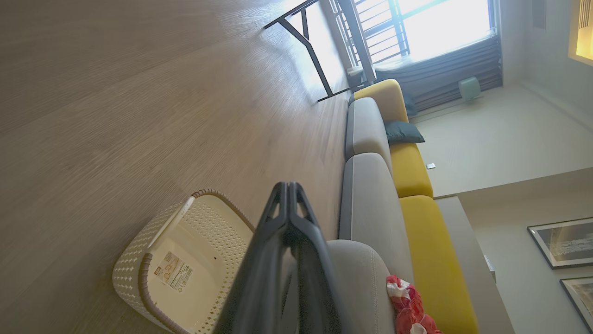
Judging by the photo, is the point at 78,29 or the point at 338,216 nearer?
the point at 78,29

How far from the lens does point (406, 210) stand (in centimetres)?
195.3

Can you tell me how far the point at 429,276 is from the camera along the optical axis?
4.785ft

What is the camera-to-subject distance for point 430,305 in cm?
132.0

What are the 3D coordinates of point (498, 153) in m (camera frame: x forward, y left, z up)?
(2.390, -2.225, 0.066)

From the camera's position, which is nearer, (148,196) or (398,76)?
(148,196)

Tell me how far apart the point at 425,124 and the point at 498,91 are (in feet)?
3.824

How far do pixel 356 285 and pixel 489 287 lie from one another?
5.094ft

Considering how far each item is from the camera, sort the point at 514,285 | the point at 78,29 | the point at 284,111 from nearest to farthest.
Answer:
the point at 78,29, the point at 284,111, the point at 514,285

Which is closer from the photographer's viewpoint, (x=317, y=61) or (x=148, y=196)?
(x=148, y=196)

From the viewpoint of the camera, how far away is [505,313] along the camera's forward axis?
1.359 metres

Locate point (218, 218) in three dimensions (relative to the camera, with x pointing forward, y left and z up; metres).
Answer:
(0.515, 0.172, -0.135)

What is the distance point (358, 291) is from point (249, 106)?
76.7 centimetres

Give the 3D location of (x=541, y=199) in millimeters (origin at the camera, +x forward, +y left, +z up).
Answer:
(2114, -2453, -395)

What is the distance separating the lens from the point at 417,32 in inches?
130.97

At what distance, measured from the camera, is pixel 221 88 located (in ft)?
2.665

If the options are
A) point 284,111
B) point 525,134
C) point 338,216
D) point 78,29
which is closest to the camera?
point 78,29

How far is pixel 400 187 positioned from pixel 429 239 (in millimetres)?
593

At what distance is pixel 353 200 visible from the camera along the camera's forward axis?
1512 mm

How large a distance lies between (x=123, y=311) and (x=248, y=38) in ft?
3.621

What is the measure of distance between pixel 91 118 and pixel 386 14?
3907 mm

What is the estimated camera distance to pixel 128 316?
39.6cm

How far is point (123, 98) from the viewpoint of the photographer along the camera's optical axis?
505mm
